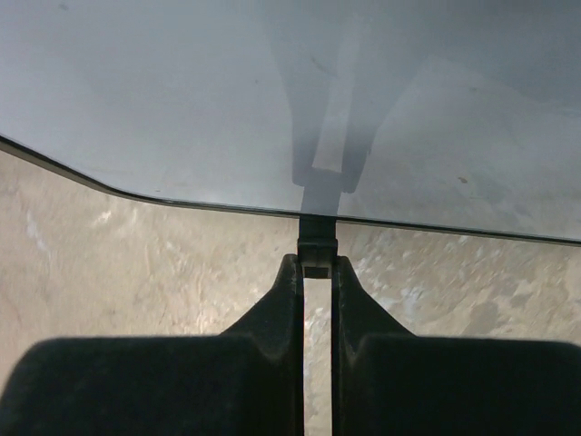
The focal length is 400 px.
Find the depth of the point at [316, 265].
The point at [316, 265] has a depth from the camera of 5.3 inches.
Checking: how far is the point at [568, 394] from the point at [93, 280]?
The point at [568, 394] and the point at [93, 280] sit about 7.9 inches from each other.
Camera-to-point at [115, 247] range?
The camera depth at the point at [115, 247] is 7.3 inches.
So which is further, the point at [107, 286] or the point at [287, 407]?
Comparing the point at [107, 286] with the point at [287, 407], the object at greater depth is the point at [107, 286].
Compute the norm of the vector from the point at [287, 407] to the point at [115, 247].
The point at [287, 407] and the point at [115, 247] are 6.0 inches apart.
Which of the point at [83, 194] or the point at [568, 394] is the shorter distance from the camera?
Of the two, the point at [83, 194] and the point at [568, 394], the one nearest the camera is the point at [568, 394].
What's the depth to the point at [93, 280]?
Along the camera's viewing axis, the point at [93, 280] is 7.6 inches out.
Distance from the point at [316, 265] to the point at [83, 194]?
Taking depth into account, the point at [83, 194] and the point at [316, 265] are 4.4 inches apart.
